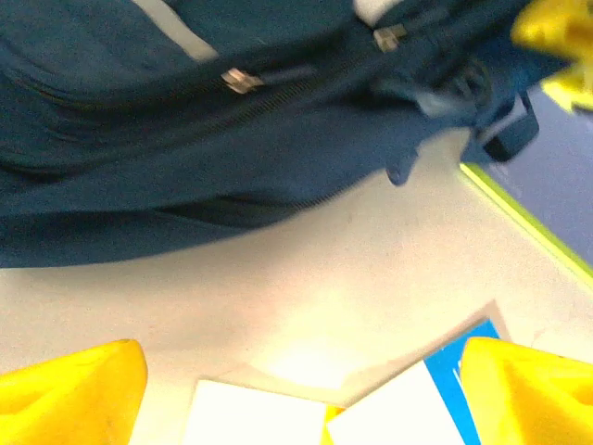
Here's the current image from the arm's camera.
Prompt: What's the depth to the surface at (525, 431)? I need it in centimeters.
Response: approx. 6.9 cm

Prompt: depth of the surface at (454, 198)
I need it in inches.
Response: approx. 11.0 in

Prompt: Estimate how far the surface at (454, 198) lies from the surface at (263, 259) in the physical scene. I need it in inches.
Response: approx. 6.1 in

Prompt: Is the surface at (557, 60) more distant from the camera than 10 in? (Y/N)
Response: N

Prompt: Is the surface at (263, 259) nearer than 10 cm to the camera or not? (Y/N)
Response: N

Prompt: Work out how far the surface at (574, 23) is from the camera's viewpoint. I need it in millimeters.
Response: approx. 130 mm

